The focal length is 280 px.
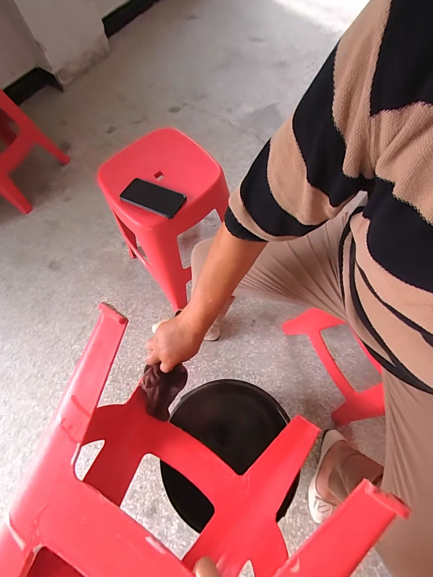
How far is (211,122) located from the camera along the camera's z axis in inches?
56.11

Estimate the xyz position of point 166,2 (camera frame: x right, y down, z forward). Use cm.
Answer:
(-35.7, -203.4, 196.6)

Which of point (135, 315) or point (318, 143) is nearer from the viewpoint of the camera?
point (318, 143)

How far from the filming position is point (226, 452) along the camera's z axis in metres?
0.819

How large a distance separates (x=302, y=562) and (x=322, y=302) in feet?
1.203

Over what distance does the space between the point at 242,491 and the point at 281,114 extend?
1.557 meters

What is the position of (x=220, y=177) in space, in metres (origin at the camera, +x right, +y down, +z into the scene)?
(0.010, -0.286, 0.711)

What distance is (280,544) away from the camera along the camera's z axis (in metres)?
0.445

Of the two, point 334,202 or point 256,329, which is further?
point 256,329

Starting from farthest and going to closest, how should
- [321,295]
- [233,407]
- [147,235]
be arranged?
[233,407] > [147,235] > [321,295]

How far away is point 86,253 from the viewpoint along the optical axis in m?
1.240

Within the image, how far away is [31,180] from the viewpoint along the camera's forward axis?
1.398 m

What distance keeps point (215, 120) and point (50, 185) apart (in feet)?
3.092

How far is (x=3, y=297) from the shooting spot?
1.190m

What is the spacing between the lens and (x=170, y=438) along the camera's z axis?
1.964 feet

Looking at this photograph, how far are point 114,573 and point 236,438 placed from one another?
2.038 ft

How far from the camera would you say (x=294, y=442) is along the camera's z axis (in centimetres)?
56.1

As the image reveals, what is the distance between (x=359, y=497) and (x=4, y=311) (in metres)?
1.364

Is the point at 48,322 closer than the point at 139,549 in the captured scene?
No

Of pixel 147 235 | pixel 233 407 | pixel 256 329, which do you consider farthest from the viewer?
pixel 256 329

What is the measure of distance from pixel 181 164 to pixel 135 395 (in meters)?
0.597

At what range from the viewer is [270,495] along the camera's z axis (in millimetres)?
517

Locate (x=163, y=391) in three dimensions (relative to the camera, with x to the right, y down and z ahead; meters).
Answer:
(-0.116, 0.224, 0.603)
